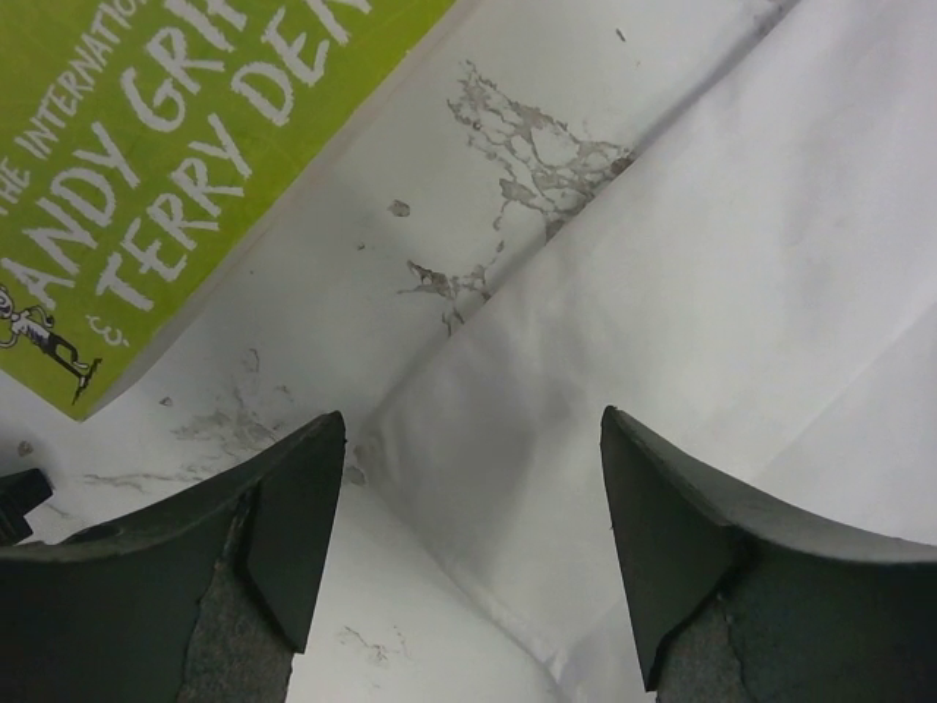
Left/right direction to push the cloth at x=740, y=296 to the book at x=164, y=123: left.
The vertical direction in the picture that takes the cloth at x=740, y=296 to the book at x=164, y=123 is up.
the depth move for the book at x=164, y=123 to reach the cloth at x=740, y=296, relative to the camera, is farther
